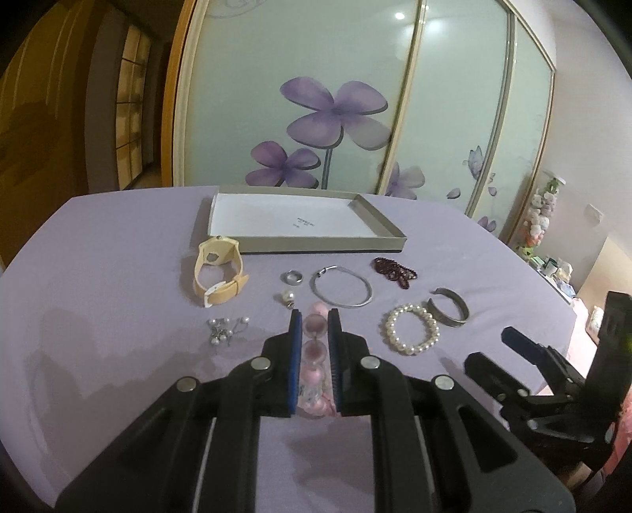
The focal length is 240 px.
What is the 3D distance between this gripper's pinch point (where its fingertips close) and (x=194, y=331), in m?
0.13

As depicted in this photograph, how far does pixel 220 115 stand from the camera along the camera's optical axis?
25.93 inches

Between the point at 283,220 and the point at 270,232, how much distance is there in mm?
50

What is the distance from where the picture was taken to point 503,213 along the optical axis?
4.933 feet

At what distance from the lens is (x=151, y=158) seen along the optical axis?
2.79 metres

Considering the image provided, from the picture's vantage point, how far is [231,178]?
0.80m

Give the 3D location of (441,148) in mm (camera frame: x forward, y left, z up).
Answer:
(1027, -642, 554)

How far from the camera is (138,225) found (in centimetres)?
31.1

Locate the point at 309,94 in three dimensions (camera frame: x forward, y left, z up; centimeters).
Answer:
(70.6, 1.8, 56.4)

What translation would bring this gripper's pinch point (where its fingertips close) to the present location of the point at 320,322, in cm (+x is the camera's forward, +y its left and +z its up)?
(-1.1, -0.3, 0.2)

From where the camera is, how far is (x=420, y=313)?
0.862ft

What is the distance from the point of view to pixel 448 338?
237 millimetres

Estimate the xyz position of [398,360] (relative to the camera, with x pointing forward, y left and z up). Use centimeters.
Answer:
(20.6, -7.9, -9.8)

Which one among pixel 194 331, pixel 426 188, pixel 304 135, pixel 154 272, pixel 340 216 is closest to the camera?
pixel 194 331

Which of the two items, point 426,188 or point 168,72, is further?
point 426,188

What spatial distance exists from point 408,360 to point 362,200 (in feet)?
1.19

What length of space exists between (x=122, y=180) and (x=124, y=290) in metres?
2.79

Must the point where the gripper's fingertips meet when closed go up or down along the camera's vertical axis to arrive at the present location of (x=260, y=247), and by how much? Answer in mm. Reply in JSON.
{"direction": "up", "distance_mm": 48}

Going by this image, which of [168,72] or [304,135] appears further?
[304,135]

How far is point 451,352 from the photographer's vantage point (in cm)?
22.0

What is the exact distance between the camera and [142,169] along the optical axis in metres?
2.68

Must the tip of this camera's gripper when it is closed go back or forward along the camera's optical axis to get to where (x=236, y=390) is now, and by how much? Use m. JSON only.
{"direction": "back", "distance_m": 0.073}

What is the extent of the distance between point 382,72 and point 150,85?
10.794ft

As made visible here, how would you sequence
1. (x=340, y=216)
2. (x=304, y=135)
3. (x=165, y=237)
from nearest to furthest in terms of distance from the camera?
(x=165, y=237) < (x=340, y=216) < (x=304, y=135)

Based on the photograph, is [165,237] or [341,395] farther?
[165,237]

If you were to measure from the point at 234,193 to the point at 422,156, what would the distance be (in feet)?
3.19

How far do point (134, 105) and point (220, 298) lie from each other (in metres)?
3.29
